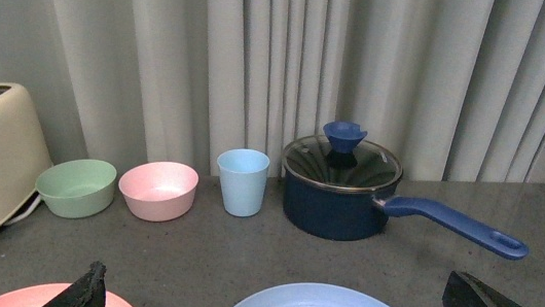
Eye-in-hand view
L/R of the long handle near (499, 242) w.r.t. gripper = Right.
fingers to the long handle near (499, 242) forward along the tool axis = 26 centimetres.
